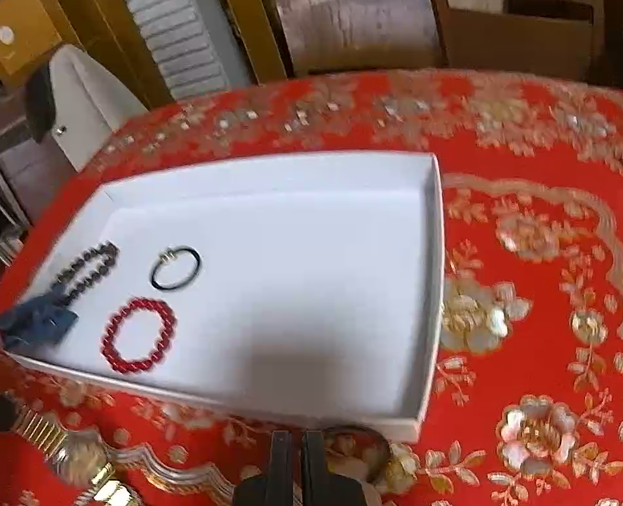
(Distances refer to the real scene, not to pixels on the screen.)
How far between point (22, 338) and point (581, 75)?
103.8 centimetres

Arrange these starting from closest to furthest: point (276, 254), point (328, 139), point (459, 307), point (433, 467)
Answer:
point (433, 467)
point (459, 307)
point (276, 254)
point (328, 139)

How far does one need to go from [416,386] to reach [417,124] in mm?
288

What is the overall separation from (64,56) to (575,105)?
0.94m

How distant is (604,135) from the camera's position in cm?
34.6

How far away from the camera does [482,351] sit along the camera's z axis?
8.42 inches

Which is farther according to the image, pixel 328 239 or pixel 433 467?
pixel 328 239

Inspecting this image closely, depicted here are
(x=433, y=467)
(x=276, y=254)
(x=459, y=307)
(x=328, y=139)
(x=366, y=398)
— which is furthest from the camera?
(x=328, y=139)

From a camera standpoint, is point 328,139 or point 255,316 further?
point 328,139

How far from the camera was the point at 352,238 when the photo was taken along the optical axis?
29.4 centimetres

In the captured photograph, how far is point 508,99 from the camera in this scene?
0.41m

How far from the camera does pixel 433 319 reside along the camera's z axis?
20.9 cm

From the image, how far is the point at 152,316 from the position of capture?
0.28 m

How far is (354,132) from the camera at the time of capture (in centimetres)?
40.4

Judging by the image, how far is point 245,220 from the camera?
0.34 metres

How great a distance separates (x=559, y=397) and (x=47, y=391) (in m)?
0.36

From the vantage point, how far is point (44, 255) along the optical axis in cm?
40.4

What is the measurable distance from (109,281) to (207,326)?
128 millimetres

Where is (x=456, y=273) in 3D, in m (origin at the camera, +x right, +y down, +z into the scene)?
(0.096, 0.010, 0.257)

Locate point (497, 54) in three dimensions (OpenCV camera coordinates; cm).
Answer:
(38.3, -43.6, 70.6)

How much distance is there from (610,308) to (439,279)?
0.13 m

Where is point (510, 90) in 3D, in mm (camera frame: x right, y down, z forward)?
(244, -215, 430)

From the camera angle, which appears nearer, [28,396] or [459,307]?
[459,307]
